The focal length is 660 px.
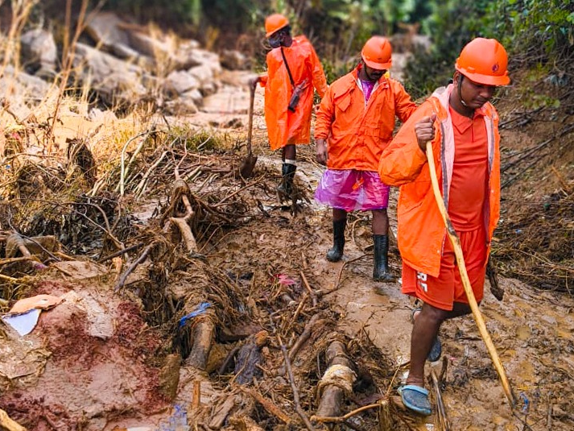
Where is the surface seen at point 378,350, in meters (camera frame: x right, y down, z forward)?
(0.51, 0.75, 3.65)

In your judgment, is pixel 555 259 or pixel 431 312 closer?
pixel 431 312

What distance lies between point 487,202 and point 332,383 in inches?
43.5

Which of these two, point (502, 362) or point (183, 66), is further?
point (183, 66)

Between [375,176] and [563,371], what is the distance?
1.62 metres

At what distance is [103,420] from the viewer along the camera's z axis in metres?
2.87

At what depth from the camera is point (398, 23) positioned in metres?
15.2

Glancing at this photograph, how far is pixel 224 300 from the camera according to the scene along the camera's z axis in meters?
3.75

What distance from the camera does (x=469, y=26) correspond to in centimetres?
1000

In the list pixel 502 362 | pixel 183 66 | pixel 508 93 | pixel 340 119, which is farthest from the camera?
pixel 183 66

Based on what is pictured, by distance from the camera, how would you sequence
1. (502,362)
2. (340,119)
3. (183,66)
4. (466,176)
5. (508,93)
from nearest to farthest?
(466,176) → (502,362) → (340,119) → (508,93) → (183,66)

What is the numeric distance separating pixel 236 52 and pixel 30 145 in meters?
9.18

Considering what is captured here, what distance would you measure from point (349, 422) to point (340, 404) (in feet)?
0.30

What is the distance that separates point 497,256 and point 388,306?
1319 millimetres

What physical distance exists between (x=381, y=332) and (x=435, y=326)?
0.85m

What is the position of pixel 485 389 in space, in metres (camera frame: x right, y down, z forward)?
(1.03, 0.90, 3.40)

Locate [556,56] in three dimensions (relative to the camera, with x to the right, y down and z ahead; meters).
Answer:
(2.57, -1.51, 6.22)

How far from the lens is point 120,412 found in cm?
293

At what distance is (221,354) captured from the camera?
3.48m

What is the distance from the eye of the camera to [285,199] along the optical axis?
5.40 meters

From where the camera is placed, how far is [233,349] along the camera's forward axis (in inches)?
141

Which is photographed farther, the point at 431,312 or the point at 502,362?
the point at 502,362

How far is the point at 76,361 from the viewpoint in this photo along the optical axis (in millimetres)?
3024
